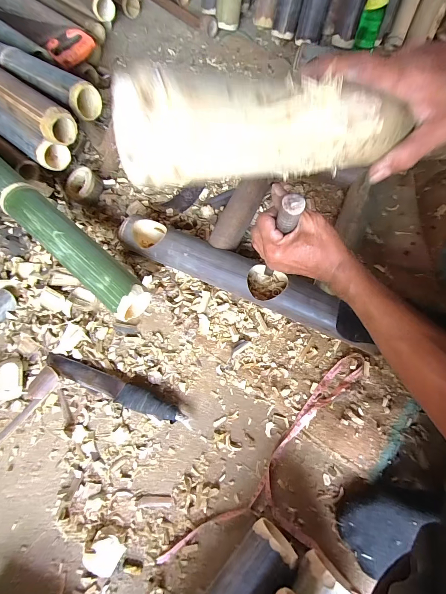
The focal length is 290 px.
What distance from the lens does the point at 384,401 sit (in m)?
0.47

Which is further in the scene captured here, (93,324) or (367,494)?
(93,324)

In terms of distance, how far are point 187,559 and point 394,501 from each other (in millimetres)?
300

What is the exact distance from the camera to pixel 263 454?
456 millimetres

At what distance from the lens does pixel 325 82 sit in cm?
20.2

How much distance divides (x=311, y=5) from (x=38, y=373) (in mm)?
1112

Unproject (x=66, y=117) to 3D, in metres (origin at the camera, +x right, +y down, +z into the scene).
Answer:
(-0.278, -0.320, 0.509)

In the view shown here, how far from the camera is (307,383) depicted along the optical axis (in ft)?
1.59

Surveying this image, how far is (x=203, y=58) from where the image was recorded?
0.81 metres

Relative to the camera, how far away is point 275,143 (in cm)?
19.7

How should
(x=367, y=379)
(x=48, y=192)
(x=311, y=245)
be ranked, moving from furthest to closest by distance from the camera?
(x=48, y=192), (x=367, y=379), (x=311, y=245)

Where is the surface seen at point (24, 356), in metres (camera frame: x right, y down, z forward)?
(-0.359, 0.108, 0.516)

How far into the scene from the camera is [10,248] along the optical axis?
0.60 m

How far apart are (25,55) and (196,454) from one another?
831 millimetres

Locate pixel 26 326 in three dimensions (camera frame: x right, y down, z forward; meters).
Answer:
(-0.370, 0.055, 0.540)

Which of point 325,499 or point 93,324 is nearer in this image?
point 325,499

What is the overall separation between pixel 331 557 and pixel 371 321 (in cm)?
34.9

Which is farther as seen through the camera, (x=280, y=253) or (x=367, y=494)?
(x=367, y=494)

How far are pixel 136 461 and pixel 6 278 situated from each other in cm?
43.4

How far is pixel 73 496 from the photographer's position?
1.448ft

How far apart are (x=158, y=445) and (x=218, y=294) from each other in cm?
27.9

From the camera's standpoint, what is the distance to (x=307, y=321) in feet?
1.59

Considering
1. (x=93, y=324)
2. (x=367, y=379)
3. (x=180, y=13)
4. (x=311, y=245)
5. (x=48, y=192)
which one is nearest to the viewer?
(x=311, y=245)
